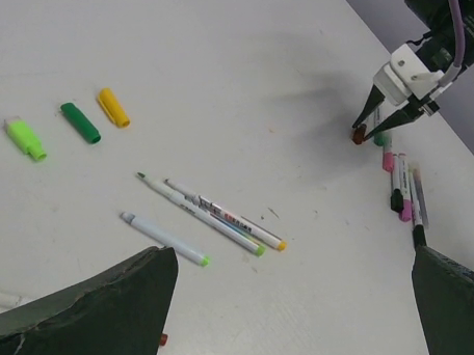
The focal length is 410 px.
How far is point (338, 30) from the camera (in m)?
0.735
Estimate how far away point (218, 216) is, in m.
0.383
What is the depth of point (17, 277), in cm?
27.8
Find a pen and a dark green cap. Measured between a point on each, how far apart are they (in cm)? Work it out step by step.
Pen: pixel (162, 189), depth ~ 36.7 cm
Dark green cap: pixel (73, 113), depth ~ 35.7 cm
Offset across the image ~ 10.2 cm
Depth offset = 36.7 - 35.7 = 1.0 cm
Distance = sqrt(offset across the image**2 + depth offset**2) = sqrt(10.2**2 + 1.0**2) = 10.2 cm
